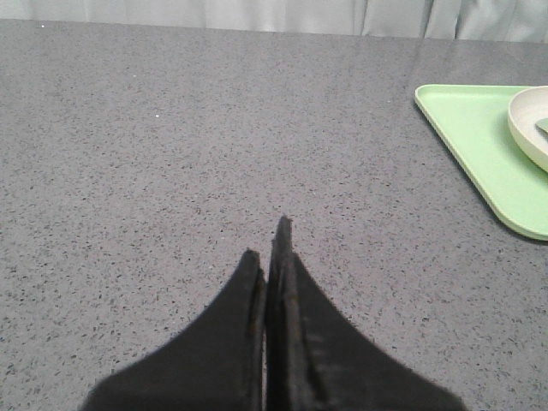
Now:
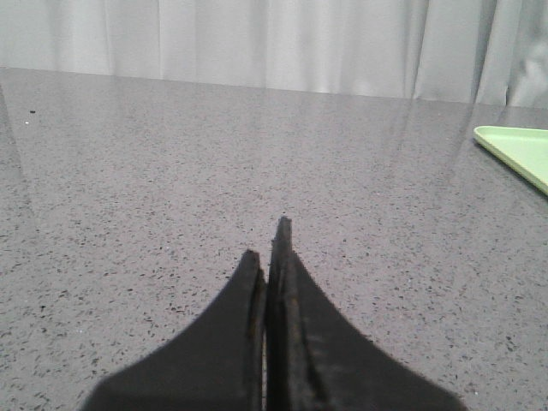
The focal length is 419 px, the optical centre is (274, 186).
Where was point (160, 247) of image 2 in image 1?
[98, 294]
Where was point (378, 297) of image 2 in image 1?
hidden
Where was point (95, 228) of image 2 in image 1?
[31, 273]
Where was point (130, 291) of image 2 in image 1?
[72, 356]
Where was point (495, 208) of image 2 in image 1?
[418, 202]
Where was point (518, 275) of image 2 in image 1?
[424, 290]
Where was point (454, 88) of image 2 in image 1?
[404, 22]
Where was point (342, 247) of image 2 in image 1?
hidden
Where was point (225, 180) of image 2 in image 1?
[162, 187]
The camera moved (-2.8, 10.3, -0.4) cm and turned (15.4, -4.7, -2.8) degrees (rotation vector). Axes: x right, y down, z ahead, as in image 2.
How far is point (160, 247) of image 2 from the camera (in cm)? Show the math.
Match in image 1: (98, 294)
Lens distortion: small
Corrected for the turn = (98, 294) rotated by (-15.4, 4.7, 2.8) degrees = (112, 411)
Shift in y = 411 - 247 = 164 px
Pixels from centre = 411 - 186 = 225 px
Depth = (focal length × move down - pixels from centre × move ahead) / shift = (419 × 10.3 - 225 × (-0.4)) / 164 = (4315.7 - (-90)) / 164 = 4405.7 / 164 = 26.9 cm
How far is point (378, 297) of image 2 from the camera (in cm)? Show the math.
Match in image 1: hidden, so can't triangulate
Depth by eye ≈ 24.0 cm
